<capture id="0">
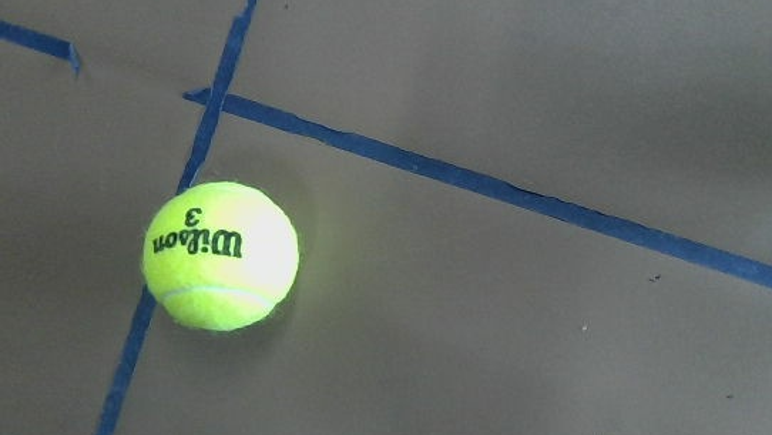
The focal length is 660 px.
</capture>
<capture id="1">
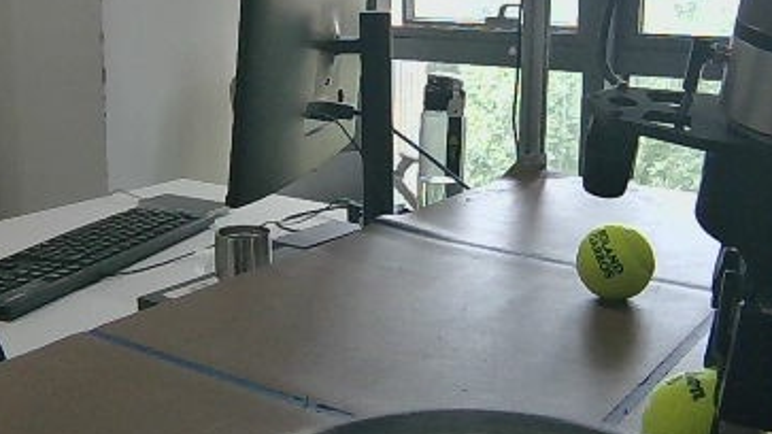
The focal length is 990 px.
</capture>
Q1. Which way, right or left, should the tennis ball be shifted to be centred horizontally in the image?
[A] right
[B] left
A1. [B] left

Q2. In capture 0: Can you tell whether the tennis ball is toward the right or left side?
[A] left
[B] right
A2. [A] left

